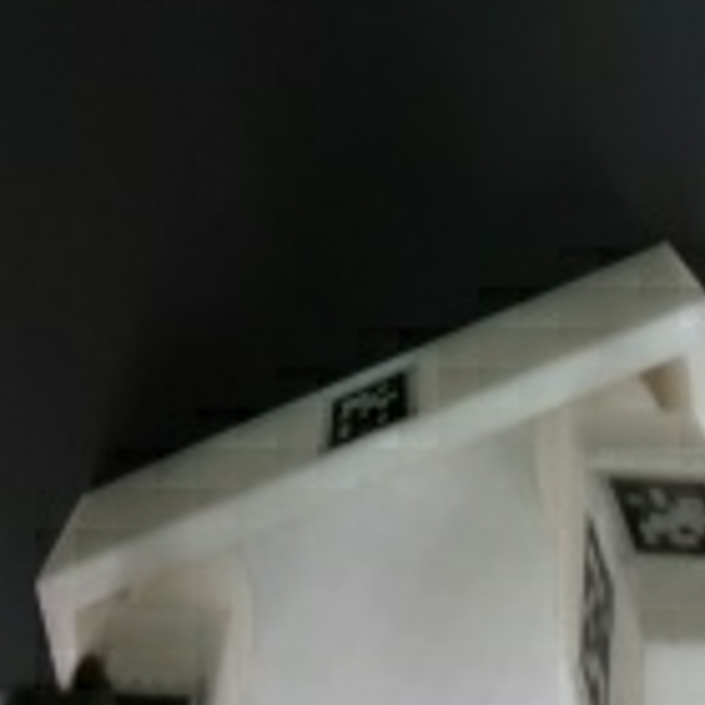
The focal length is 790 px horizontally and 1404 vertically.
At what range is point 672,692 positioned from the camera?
12.7 cm

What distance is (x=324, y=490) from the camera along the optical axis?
0.630 feet

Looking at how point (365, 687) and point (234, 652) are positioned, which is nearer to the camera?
point (234, 652)

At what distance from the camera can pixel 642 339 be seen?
0.591 feet

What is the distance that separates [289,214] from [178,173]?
2.9 centimetres

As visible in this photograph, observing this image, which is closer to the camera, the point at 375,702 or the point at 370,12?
the point at 370,12

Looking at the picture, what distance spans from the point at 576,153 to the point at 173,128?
0.347 feet

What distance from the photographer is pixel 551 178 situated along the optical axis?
0.208 metres

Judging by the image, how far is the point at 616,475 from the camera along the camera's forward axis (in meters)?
0.163

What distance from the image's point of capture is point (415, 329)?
0.709 feet

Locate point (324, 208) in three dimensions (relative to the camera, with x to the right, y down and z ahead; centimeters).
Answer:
(-0.7, -2.2, 21.2)

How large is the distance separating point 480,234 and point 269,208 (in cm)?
5.7

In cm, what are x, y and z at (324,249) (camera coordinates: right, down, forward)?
(-0.7, -1.6, 21.4)

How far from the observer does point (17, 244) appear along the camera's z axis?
218 millimetres

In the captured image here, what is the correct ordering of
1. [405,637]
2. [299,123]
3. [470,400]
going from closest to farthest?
[470,400] < [299,123] < [405,637]

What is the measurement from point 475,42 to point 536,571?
0.086 m

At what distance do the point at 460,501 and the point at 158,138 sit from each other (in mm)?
99

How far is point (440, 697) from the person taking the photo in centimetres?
23.3

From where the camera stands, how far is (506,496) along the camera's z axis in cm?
22.2

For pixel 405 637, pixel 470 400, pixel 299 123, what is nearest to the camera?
pixel 470 400

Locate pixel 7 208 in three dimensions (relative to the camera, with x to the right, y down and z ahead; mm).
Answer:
(-90, -21, 216)

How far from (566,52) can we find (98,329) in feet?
0.432

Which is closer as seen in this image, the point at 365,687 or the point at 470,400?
the point at 470,400
